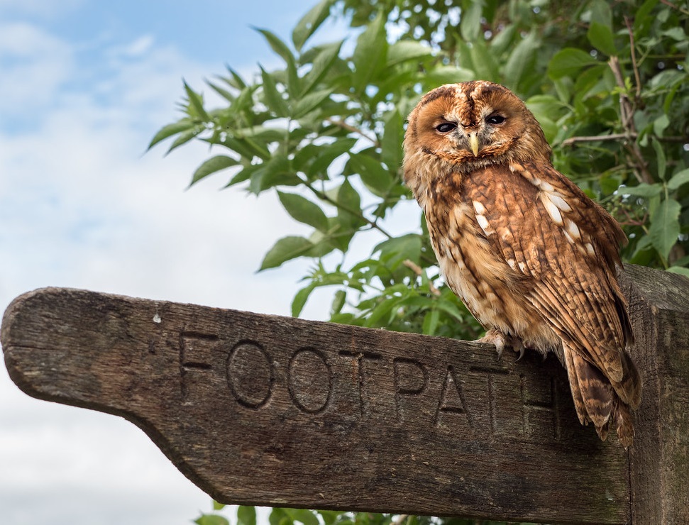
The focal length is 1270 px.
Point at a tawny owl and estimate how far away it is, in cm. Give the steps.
Pixel: (523, 242)
Endpoints: (435, 89), (631, 441)
Apparent size = √((631 - 435)² + (441 - 89)²) = 403 px
Physical size ≈ 38.0 cm
Depth = focal length · physical size / apparent size = 1270 · 38.0 / 403 = 119.8 cm
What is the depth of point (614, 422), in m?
1.131
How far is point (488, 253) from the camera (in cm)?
118.9
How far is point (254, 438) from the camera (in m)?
0.988
